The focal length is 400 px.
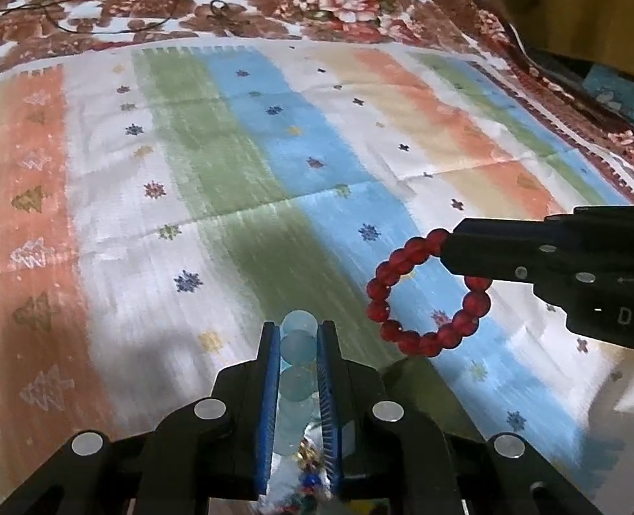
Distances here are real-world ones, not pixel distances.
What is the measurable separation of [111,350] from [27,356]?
69 millimetres

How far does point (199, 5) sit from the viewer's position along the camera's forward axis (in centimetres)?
71.7

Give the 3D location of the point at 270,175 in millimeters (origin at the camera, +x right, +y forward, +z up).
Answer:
(-50, 428, 90)

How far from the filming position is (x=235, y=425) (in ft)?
0.262

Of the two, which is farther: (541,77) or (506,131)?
(541,77)

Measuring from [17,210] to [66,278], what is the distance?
0.109 m

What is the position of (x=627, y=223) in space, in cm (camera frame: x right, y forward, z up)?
(13.8, 13.5, 1.3)

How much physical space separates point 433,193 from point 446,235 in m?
0.331

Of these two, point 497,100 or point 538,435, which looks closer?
point 538,435

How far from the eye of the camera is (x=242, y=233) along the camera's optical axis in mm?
364

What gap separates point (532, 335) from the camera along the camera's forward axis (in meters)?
0.359

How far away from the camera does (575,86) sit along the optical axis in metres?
0.976

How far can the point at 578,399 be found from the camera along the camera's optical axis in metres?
0.313

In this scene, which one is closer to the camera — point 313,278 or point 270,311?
point 270,311

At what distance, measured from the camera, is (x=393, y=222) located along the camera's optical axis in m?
0.425

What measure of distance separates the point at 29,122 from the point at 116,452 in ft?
1.640

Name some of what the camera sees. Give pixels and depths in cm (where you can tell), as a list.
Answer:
- pale blue bead bracelet (296,367)
- striped cloth (187,214): 36.3 cm

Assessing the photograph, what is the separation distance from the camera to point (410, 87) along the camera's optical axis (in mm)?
691
